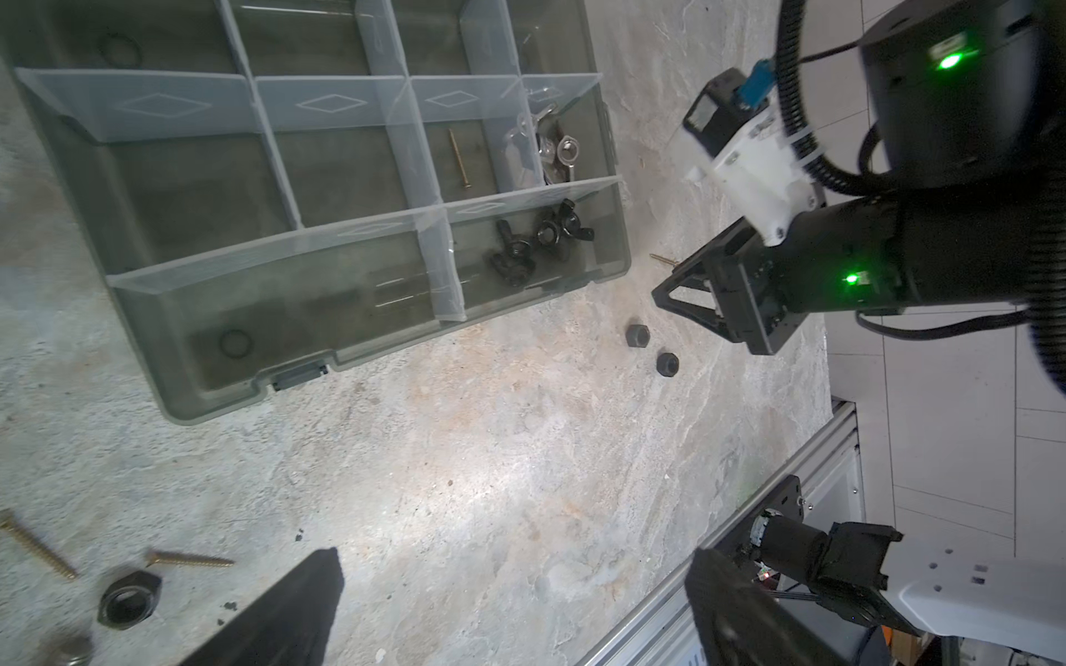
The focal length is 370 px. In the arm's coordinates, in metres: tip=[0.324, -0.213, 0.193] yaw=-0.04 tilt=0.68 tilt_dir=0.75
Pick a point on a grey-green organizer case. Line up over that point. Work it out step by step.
Grey-green organizer case: pixel (294, 239)
Going straight down, the gripper lands at: (374, 434)
Gap right in the image ≈ -0.047 m
Gap up in the image ≈ 0.102 m
Image right, in the arm's axes = (cos(yaw), sin(yaw)) = (cos(-0.04), sin(-0.04)) = (0.999, -0.040)
Image up, in the arm's axes = (-sin(yaw), cos(yaw)) = (0.040, 0.999)
Move = gap right · image right + gap up · image up = -0.047 · (0.999, -0.040) + 0.102 · (0.040, 0.999) = (-0.043, 0.104) m
Target = tip + move = (0.324, -0.213) + (-0.043, 0.104) = (0.281, -0.109) m
Length of the move = √((-0.043)² + 0.104²) = 0.113 m
Already lined up (within 0.02 m)? 0.113 ≥ 0.02, so no
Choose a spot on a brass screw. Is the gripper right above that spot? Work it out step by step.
Brass screw: pixel (157, 556)
Going straight down, the gripper lands at: (374, 434)
Gap right in the image ≈ -0.111 m
Gap up in the image ≈ -0.049 m
Image right, in the arm's axes = (cos(yaw), sin(yaw)) = (cos(-0.04), sin(-0.04)) = (0.999, -0.040)
Image up, in the arm's axes = (-sin(yaw), cos(yaw)) = (0.040, 0.999)
Move = gap right · image right + gap up · image up = -0.111 · (0.999, -0.040) + (-0.049) · (0.040, 0.999) = (-0.113, -0.045) m
Target = tip + move = (0.324, -0.213) + (-0.113, -0.045) = (0.211, -0.258) m
Length of the move = √((-0.113)² + (-0.045)²) = 0.122 m
Lined up (within 0.02 m)? 0.122 ≥ 0.02, so no
